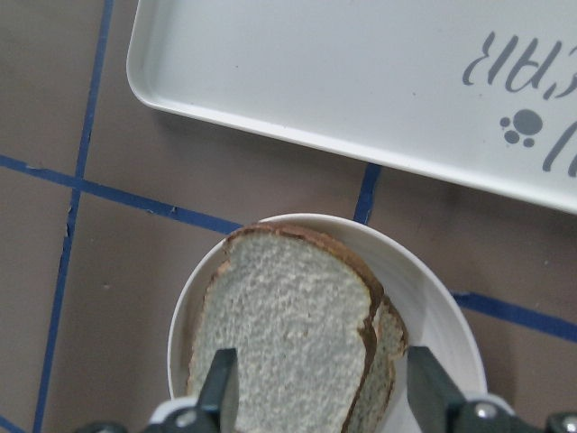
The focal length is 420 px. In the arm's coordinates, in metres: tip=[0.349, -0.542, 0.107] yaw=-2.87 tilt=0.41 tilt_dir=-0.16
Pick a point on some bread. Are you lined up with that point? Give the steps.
Bread: at (315, 329)
Where the gripper would land: (355, 335)
Gap right in the picture ~ -0.022 m
Gap up in the picture ~ 0.001 m
Picture right, in the arm's axes = (cos(yaw), sin(yaw)) = (cos(-2.87), sin(-2.87)) = (-0.963, -0.268)
Picture up, in the arm's axes = (-sin(yaw), cos(yaw)) = (0.268, -0.963)
Move = gap right * picture right + gap up * picture up = -0.022 * (-0.963, -0.268) + 0.001 * (0.268, -0.963) = (0.021, 0.005) m
New position = tip + move = (0.349, -0.542) + (0.021, 0.005) = (0.370, -0.537) m
Distance to move = sqrt(0.021**2 + 0.005**2) = 0.022 m
Lined up (within 0.02 m)? 0.022 >= 0.02, so no
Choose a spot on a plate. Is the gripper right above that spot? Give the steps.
Plate: at (431, 315)
Where the gripper would land: (355, 335)
Gap right in the picture ~ 0.035 m
Gap up in the picture ~ 0.006 m
Picture right, in the arm's axes = (cos(yaw), sin(yaw)) = (cos(-2.87), sin(-2.87)) = (-0.963, -0.268)
Picture up, in the arm's axes = (-sin(yaw), cos(yaw)) = (0.268, -0.963)
Move = gap right * picture right + gap up * picture up = 0.035 * (-0.963, -0.268) + 0.006 * (0.268, -0.963) = (-0.032, -0.015) m
New position = tip + move = (0.349, -0.542) + (-0.032, -0.015) = (0.317, -0.557) m
Distance to move = sqrt((-0.032)**2 + (-0.015)**2) = 0.035 m
Lined up (within 0.02 m)? 0.035 >= 0.02, so no
